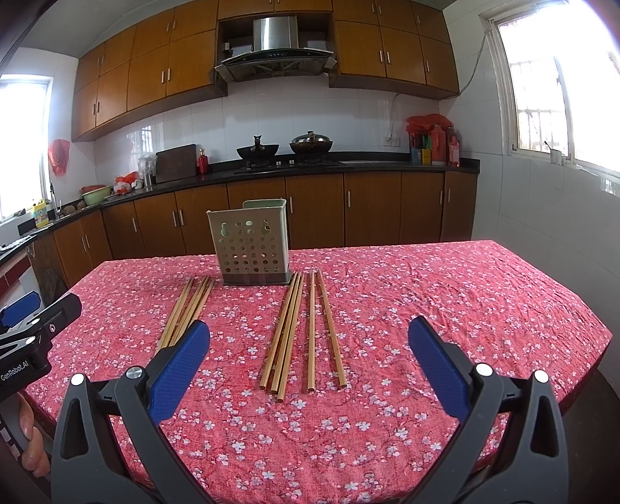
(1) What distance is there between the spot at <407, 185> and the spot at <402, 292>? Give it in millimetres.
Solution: 1369 millimetres.
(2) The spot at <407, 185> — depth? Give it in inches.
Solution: 60.2 inches.
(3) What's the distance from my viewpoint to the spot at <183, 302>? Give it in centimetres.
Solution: 36.7 centimetres.
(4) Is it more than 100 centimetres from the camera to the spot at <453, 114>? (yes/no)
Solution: Yes.
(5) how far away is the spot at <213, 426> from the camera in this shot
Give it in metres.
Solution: 0.171 metres.
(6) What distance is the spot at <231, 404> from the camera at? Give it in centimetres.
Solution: 19.8 centimetres.
